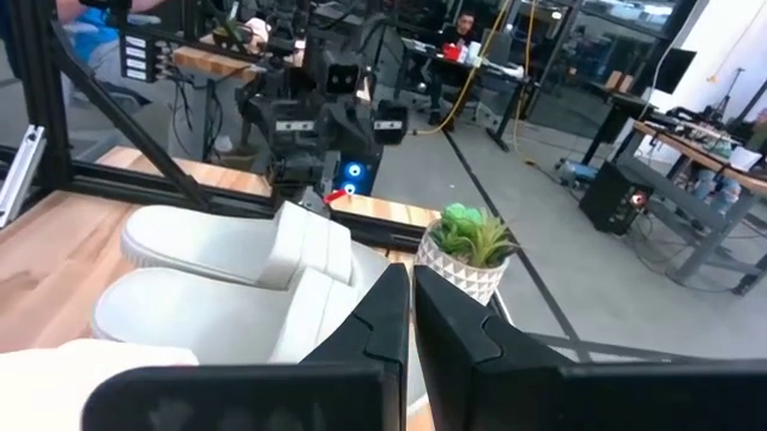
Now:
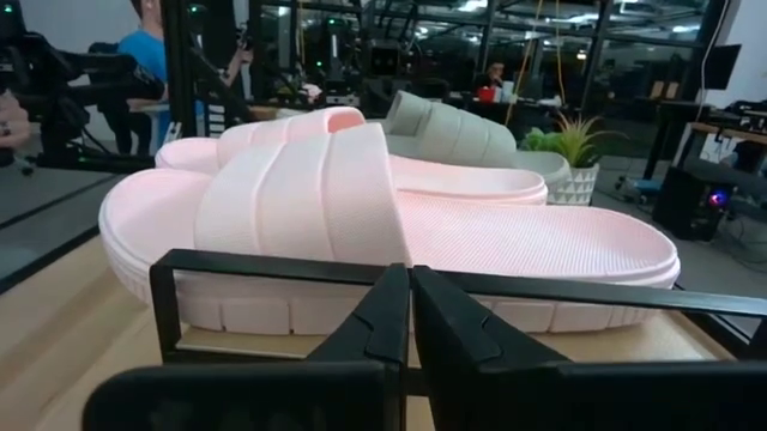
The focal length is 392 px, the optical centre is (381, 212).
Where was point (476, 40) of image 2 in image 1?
out of view
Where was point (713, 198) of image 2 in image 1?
[634, 198]
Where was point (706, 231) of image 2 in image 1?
[621, 226]
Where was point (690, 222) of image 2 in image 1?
[610, 216]
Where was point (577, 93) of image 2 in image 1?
[541, 63]
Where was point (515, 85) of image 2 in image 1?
[483, 47]
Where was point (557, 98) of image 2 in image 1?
[520, 69]
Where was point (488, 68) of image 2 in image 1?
[459, 19]
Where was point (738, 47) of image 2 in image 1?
[694, 54]
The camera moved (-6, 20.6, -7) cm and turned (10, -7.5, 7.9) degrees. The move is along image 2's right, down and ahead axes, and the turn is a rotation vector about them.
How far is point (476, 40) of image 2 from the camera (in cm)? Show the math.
Same point in image 1: out of view, so can't triangulate
Depth by eye ~ 450.3 cm
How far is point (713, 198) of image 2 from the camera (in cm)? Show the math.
Same point in image 1: (634, 198)
Lens distortion: small
With the camera's turn undone = (634, 198) rotated by (-10, 7.5, -7.9) degrees = (714, 226)
Parallax in y = 226 - 198 = 28 px
Pixels from centre = 226 - 212 = 14 px
Depth = (focal length * move down - pixels from centre * move ahead) / parallax = (392 * 20.6 - 14 * (-7)) / 28 = (8075.2 - (-98)) / 28 = 8173.2 / 28 = 291.9 cm
